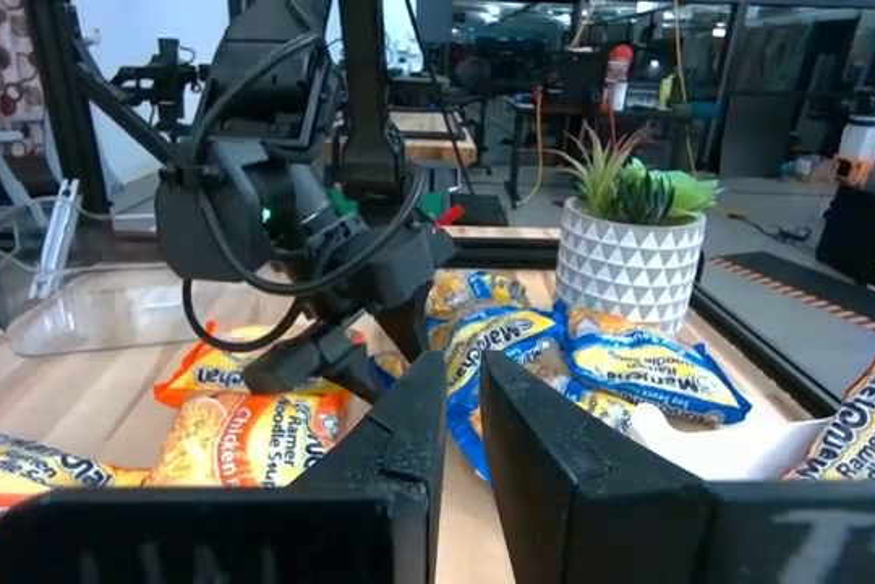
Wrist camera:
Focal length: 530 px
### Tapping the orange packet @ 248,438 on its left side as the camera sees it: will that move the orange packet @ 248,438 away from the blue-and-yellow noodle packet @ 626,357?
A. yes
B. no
B

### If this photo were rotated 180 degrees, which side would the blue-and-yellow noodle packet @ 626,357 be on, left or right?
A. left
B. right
A

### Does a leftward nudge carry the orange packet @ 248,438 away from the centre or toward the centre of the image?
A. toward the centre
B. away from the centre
B

